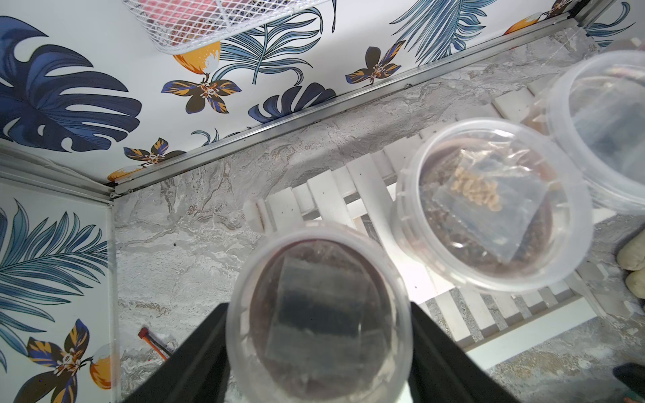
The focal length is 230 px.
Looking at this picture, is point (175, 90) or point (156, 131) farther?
point (156, 131)

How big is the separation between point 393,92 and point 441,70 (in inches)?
4.85

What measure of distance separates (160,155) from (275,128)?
26.4 cm

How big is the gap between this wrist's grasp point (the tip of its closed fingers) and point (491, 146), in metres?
0.103

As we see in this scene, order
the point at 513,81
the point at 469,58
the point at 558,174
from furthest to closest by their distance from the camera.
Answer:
1. the point at 469,58
2. the point at 513,81
3. the point at 558,174

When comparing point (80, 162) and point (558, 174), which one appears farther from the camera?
point (80, 162)

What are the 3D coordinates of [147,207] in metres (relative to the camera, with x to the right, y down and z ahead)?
(-0.362, 0.037, 0.480)

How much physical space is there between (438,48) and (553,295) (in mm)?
477

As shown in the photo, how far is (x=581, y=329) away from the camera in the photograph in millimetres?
355

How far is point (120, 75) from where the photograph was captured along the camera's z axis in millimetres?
332

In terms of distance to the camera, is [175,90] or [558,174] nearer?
[558,174]

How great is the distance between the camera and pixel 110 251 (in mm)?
460

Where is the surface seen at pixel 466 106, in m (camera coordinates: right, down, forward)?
(0.316, -0.164, 0.478)

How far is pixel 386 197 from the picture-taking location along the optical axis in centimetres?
16.0

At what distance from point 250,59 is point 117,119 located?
0.829ft

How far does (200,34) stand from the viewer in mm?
180

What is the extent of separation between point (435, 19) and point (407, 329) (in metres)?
0.530

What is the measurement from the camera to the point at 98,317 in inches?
16.51

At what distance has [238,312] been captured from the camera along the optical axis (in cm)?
7.9

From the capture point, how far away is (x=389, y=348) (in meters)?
0.076

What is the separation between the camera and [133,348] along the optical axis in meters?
0.403

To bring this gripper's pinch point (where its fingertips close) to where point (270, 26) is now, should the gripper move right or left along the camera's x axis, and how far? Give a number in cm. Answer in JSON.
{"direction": "left", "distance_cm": 7.1}

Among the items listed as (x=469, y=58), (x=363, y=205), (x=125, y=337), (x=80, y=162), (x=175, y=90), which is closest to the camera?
(x=363, y=205)

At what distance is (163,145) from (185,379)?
1.758 ft

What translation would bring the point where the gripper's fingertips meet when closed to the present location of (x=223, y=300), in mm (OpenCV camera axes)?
(-173, 141, 319)

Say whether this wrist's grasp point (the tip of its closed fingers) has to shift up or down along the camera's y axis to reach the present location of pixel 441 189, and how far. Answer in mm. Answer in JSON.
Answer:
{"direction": "up", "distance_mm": 50}

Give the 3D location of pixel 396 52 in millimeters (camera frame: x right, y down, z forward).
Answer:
(166, -267, 472)
